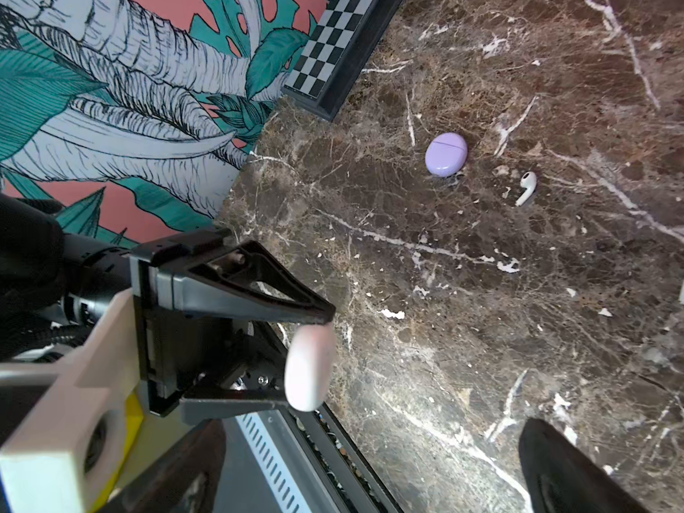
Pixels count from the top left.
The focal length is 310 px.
- If the gripper moves 42 cm in the direction it points, is it still short of the closed lilac case seen at (445,154), or not?
- no
- What left-right shift would put the TCP in line with the closed lilac case seen at (445,154)?
- To be in line with the closed lilac case seen at (445,154), the fingertips should slide 9.3 cm right.
